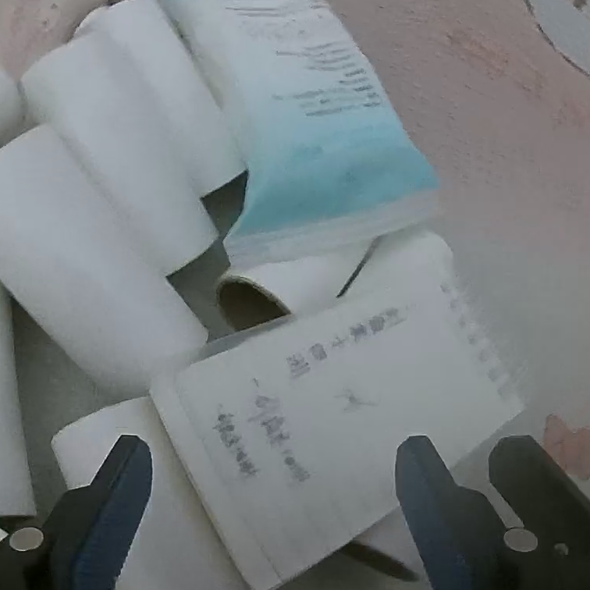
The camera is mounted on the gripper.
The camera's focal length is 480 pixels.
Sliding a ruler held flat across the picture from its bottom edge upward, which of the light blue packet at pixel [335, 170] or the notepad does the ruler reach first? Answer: the notepad
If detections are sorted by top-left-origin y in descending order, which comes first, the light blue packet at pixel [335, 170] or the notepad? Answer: the notepad
